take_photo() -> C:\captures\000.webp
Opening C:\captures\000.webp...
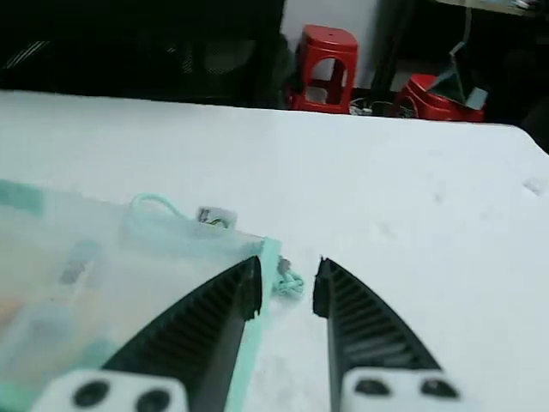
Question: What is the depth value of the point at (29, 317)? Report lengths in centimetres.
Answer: 22.1 cm

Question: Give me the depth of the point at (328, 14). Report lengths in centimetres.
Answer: 166.9 cm

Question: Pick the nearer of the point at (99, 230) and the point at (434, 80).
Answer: The point at (99, 230)

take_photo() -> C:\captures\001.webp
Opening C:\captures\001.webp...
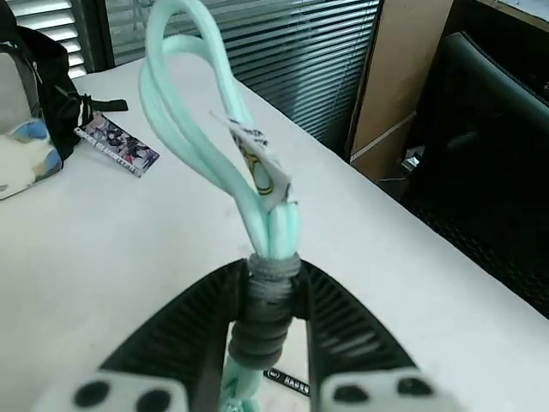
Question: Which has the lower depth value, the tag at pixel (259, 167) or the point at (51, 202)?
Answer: The tag at pixel (259, 167)

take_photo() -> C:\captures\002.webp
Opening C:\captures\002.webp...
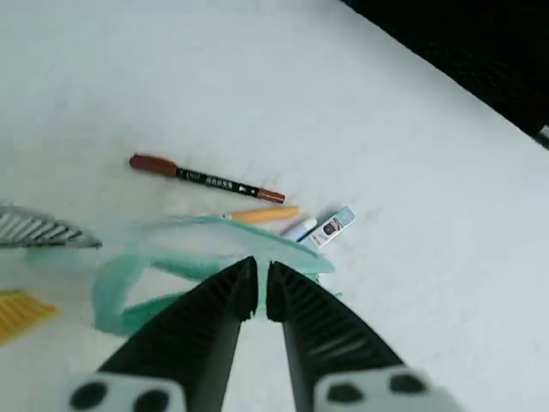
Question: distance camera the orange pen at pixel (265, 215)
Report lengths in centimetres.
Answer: 35.2 cm

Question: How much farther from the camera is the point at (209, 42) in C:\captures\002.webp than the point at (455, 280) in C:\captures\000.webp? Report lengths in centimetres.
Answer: 11.2 cm

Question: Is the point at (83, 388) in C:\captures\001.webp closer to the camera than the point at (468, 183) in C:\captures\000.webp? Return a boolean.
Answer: True

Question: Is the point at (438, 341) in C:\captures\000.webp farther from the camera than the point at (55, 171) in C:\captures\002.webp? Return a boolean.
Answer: False

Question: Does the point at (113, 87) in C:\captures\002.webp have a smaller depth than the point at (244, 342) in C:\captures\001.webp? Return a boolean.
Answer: False

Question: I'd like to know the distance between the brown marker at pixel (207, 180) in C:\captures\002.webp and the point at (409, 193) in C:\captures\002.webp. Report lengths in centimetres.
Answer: 20.4 cm

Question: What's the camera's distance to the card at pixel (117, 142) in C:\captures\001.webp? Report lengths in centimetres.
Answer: 50.4 cm

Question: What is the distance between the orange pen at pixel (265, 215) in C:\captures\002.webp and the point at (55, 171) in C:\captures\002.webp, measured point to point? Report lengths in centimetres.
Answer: 18.2 cm

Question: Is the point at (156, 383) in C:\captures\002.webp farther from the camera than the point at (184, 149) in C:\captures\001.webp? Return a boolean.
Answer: False

